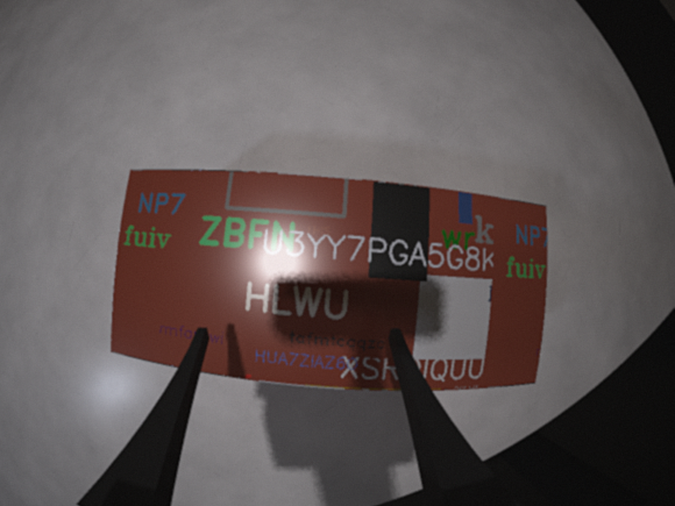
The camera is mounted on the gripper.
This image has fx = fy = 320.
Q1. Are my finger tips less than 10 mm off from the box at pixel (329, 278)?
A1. no

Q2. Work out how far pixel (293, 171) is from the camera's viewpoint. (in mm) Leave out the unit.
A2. 210

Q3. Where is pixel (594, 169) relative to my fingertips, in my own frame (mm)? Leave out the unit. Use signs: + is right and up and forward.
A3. [268, 42, 131]

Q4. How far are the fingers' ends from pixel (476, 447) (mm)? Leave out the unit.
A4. 193

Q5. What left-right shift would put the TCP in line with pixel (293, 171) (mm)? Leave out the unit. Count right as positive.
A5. -4

